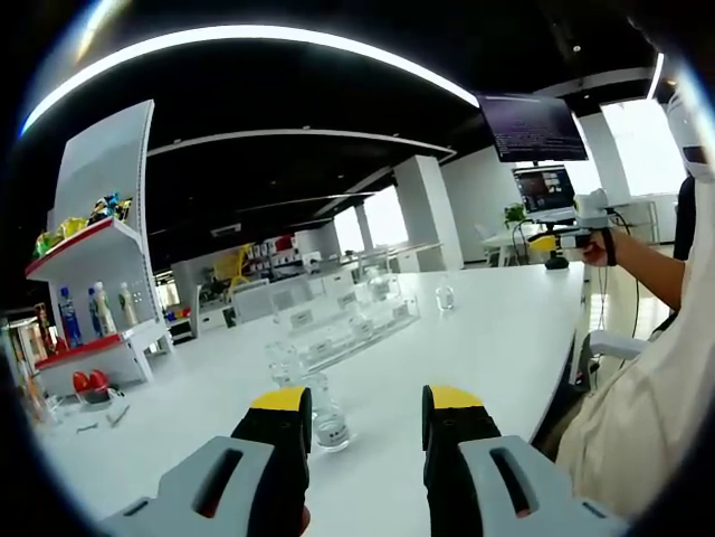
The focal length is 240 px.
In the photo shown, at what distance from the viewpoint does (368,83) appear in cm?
216.7

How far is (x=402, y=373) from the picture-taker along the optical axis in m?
0.361

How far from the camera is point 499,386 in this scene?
24.4cm

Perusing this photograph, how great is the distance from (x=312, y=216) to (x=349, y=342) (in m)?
5.767

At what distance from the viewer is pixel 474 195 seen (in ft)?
15.606

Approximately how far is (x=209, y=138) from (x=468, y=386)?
3120 mm

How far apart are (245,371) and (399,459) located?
1.471ft

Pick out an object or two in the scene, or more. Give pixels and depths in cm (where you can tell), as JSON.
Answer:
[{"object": "clear reagent rack", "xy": [346, 323]}, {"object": "small clear glass reagent bottle", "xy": [327, 421]}, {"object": "white desk", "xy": [491, 335], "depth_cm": 38.9}]

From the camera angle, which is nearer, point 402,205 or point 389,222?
point 402,205

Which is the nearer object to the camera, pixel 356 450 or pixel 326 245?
pixel 356 450

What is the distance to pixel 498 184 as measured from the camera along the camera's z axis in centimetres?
421.2

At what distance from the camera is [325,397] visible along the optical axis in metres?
0.221

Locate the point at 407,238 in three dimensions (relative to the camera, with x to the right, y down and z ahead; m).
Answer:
(0.918, -0.742, 5.087)

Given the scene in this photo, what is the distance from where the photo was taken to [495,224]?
14.854ft

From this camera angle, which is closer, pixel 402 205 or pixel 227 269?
pixel 227 269

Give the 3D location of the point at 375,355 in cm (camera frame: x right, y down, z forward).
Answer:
(2.1, 16.3, 45.1)

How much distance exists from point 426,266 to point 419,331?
417.0 centimetres

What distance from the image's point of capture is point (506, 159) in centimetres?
75.0
